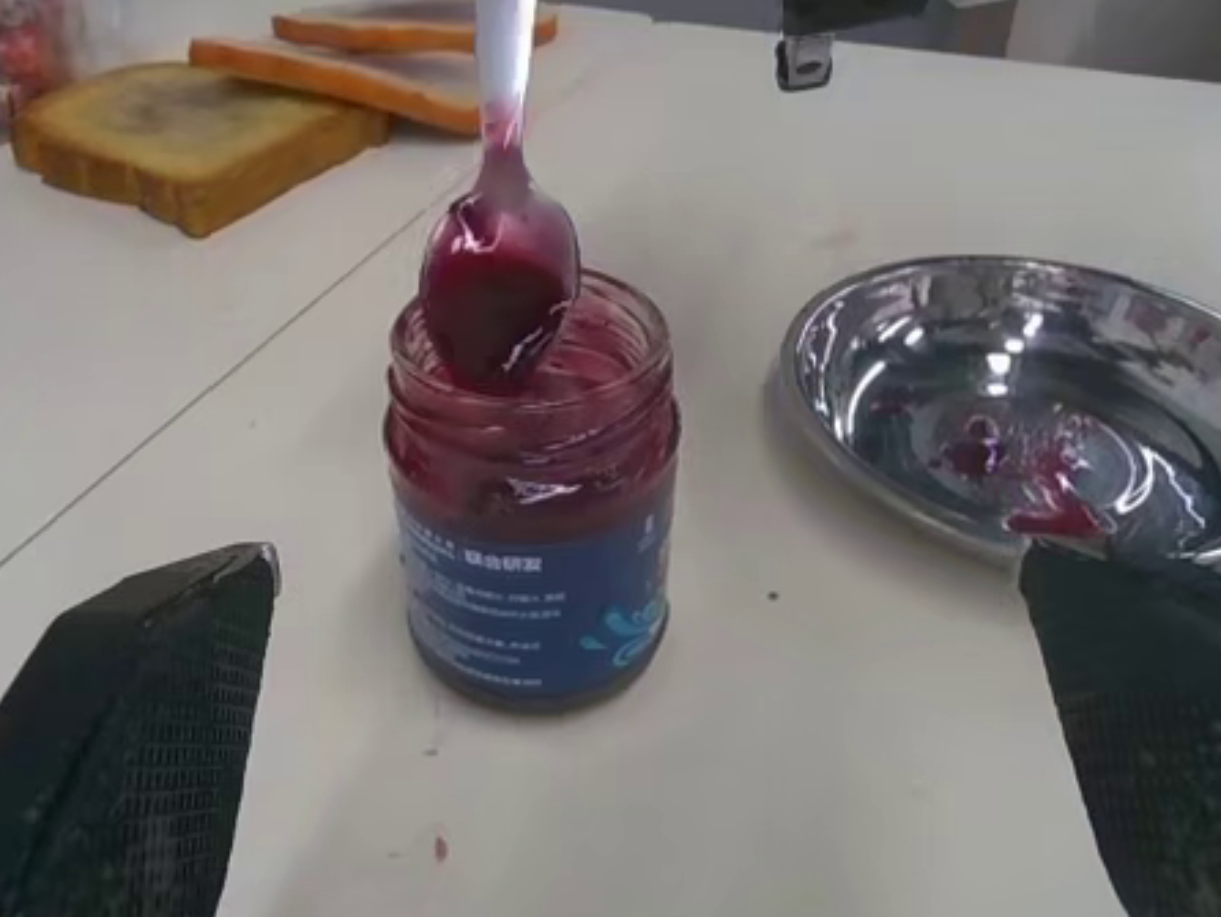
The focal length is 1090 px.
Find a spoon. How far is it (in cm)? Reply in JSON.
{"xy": [502, 253], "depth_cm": 18.3}
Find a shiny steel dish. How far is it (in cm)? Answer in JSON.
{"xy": [1014, 403], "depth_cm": 30.7}
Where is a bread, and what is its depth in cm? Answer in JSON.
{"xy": [187, 143], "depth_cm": 43.5}
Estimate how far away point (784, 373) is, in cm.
29.3
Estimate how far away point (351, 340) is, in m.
0.350
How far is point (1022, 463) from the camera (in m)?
0.289
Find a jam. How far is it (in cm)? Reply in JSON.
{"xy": [535, 488], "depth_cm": 19.3}
